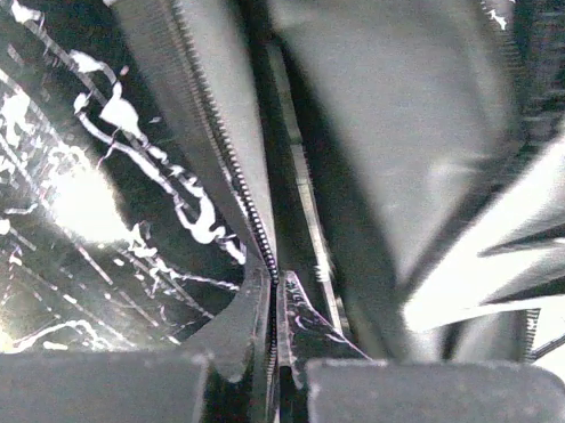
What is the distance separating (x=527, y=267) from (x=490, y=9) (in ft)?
0.273

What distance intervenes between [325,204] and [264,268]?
0.190 ft

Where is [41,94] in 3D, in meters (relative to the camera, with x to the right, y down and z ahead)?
(-0.118, -0.058, 0.217)

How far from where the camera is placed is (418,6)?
5.04 inches

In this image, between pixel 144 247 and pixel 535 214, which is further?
pixel 144 247

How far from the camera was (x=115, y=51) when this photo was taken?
233mm

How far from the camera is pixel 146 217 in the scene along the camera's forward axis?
24.2cm

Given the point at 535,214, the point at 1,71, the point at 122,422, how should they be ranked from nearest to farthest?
the point at 122,422 → the point at 535,214 → the point at 1,71

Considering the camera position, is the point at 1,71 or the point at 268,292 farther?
the point at 1,71

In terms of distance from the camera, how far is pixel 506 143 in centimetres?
13.6

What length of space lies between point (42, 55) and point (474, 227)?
8.27 inches

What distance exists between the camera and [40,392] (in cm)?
3.1

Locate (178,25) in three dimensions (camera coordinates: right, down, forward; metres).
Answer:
(-0.028, -0.049, 0.119)

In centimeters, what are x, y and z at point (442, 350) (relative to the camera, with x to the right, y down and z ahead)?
(6.1, 5.3, 16.8)

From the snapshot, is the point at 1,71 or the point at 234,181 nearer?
the point at 234,181

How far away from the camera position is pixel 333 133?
0.157 metres

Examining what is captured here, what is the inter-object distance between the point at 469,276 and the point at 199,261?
0.154 meters

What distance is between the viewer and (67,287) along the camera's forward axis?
224 millimetres

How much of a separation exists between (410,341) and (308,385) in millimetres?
146

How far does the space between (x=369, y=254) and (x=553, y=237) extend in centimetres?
6.1

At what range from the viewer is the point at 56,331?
22.1cm

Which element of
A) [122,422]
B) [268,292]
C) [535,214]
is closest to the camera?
[122,422]

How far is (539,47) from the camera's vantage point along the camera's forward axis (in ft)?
0.422
